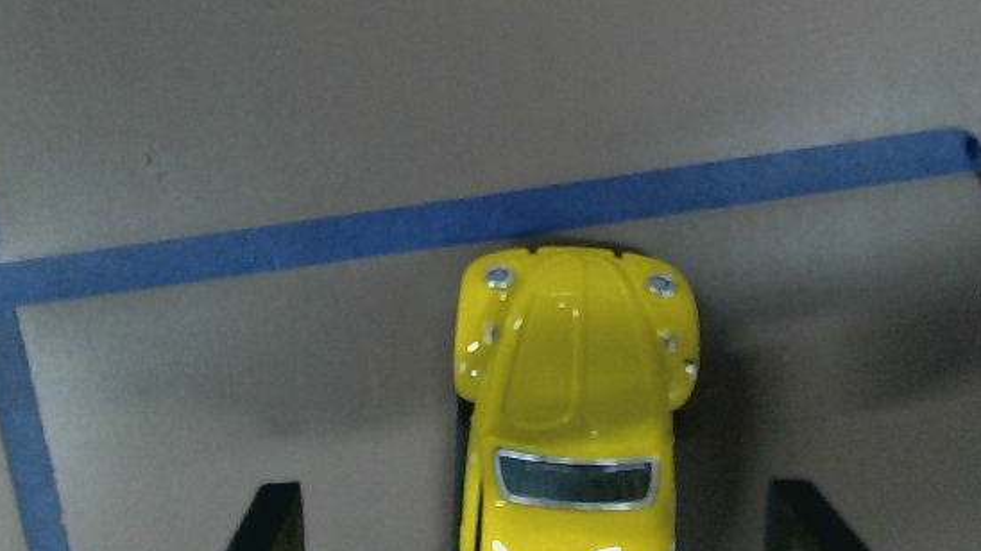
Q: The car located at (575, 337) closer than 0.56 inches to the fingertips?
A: no
